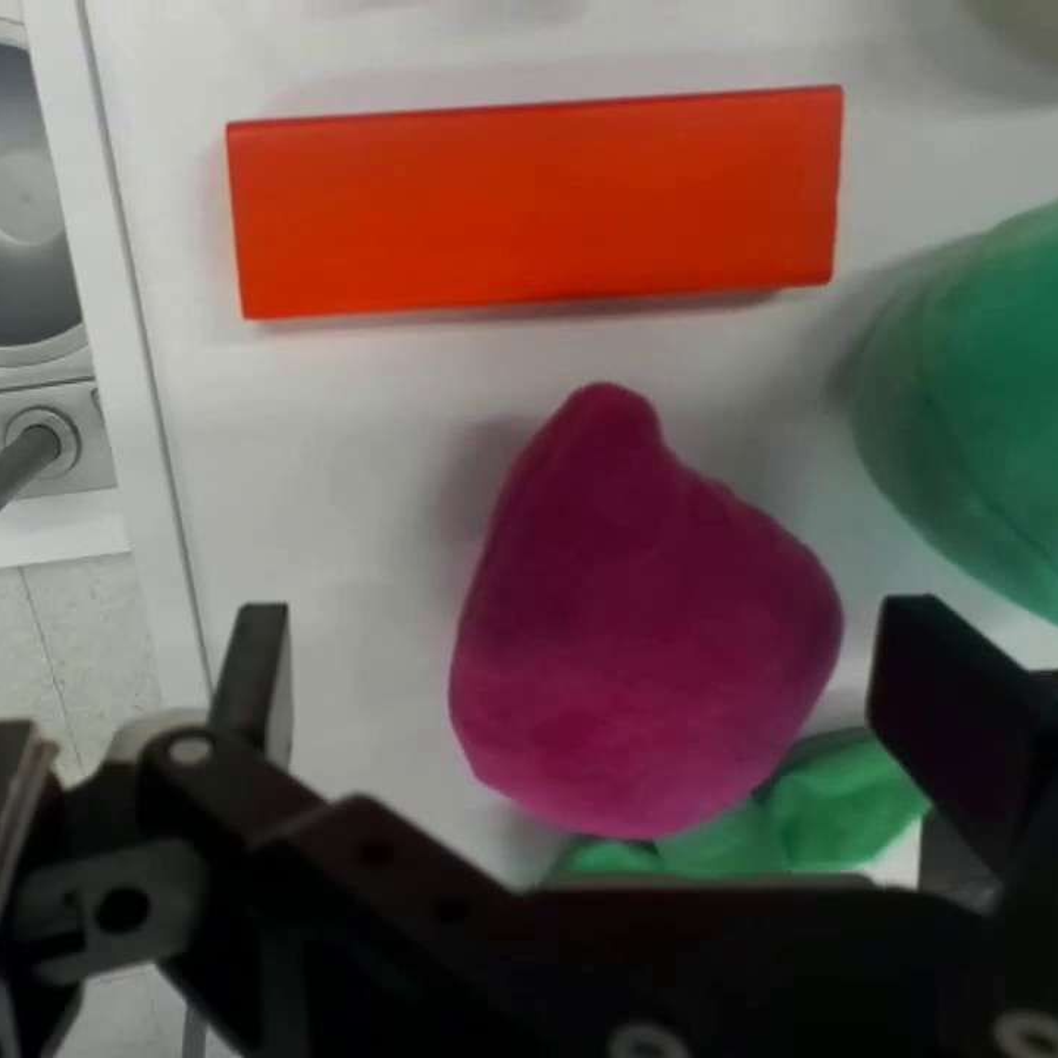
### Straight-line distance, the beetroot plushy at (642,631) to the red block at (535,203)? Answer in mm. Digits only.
66

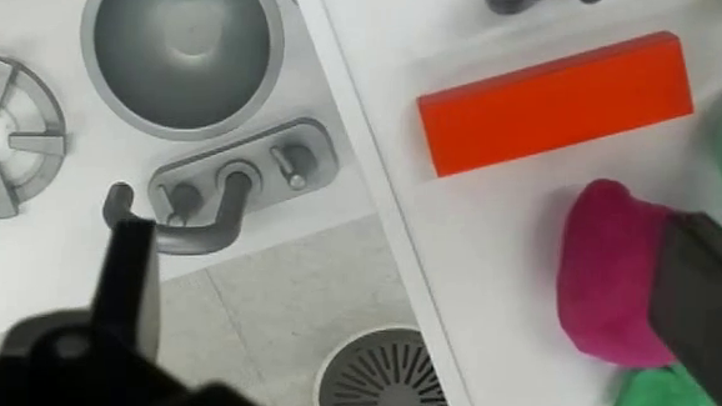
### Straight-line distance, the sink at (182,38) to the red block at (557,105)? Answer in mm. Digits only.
472

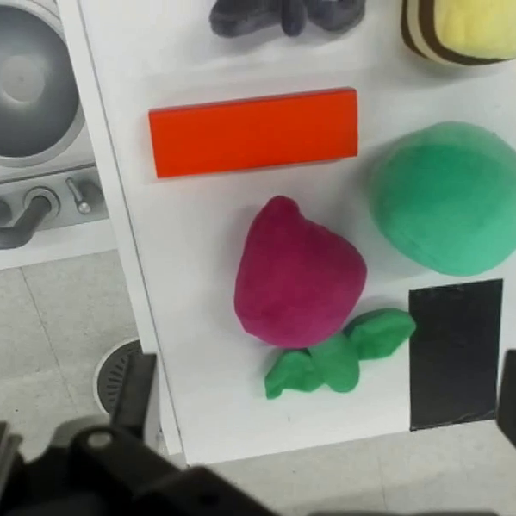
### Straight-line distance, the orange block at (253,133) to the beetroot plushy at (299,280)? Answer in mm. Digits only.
68

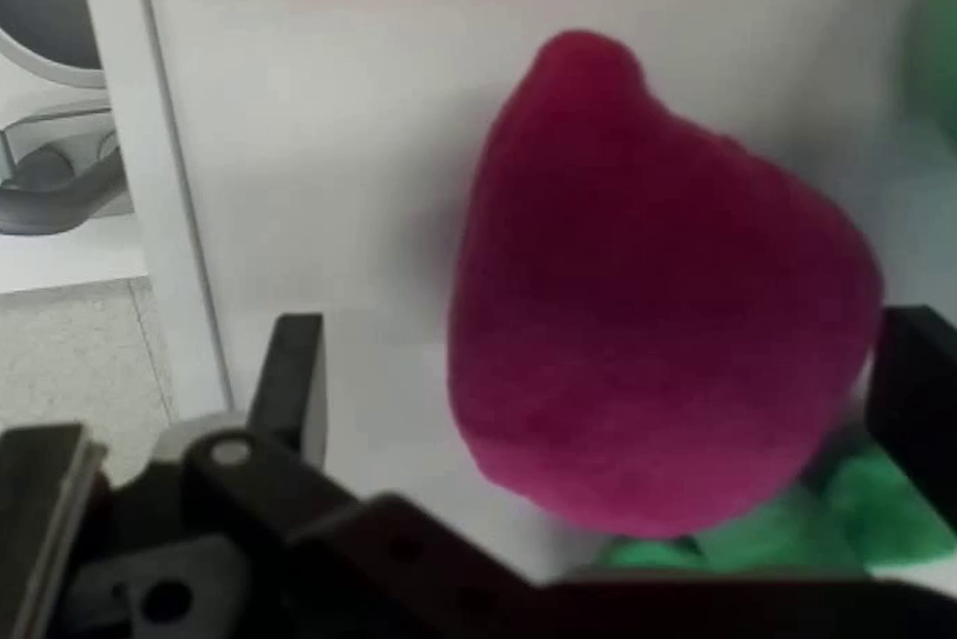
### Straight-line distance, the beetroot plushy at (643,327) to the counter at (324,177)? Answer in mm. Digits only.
60

